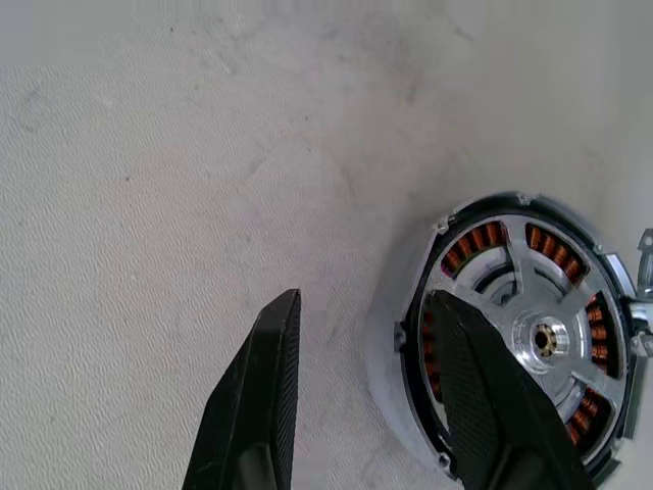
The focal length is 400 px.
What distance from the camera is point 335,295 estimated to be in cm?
13.7

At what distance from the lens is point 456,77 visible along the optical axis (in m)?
0.171

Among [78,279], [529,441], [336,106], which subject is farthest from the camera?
[336,106]

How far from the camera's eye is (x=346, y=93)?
0.151 metres

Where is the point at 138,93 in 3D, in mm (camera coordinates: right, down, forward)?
(-58, -48, 128)

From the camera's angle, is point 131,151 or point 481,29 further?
point 481,29

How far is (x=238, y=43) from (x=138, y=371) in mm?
114

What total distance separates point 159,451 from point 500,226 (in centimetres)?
11.7

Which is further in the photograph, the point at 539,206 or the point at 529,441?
the point at 539,206

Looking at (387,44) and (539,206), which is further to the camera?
(387,44)

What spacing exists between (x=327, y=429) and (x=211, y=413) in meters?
0.075

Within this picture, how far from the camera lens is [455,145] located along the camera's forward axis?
16.2 centimetres

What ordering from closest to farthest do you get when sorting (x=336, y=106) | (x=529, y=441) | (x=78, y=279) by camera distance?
1. (x=529, y=441)
2. (x=78, y=279)
3. (x=336, y=106)

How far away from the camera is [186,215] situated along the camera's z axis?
126 mm

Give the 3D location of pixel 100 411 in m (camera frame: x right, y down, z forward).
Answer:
(-0.060, 0.045, 0.108)

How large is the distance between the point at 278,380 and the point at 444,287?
6.1cm

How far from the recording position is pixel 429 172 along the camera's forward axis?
6.14 inches

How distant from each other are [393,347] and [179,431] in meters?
0.065

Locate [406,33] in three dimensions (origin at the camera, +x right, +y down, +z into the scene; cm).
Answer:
(3.5, -8.7, 16.6)

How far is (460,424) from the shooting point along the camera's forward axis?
7.8 centimetres

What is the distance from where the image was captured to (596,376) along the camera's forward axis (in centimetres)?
12.3

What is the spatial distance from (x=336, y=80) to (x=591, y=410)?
140 mm

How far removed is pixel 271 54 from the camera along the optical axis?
5.74 inches
